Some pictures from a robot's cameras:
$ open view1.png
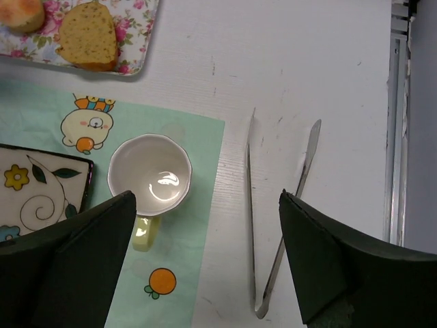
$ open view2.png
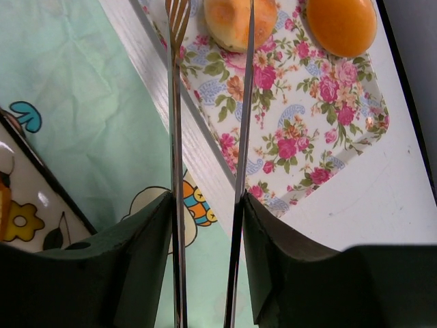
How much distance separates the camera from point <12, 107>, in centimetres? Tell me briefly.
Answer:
Measured from the camera, point <12, 107> is 20.1 centimeters away.
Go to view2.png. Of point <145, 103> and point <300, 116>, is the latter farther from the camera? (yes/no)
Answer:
yes
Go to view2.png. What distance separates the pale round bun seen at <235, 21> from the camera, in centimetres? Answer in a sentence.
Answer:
The image puts the pale round bun seen at <235, 21> at a depth of 22.1 centimeters.
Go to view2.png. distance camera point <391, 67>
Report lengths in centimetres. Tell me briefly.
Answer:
Point <391, 67> has a depth from the camera of 34.4 centimeters.
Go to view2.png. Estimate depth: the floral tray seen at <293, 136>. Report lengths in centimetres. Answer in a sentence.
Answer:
From the lens, the floral tray seen at <293, 136> is about 29.6 centimeters away.
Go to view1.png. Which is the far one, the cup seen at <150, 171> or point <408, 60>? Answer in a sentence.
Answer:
Between the cup seen at <150, 171> and point <408, 60>, the object deeper in the scene is point <408, 60>.
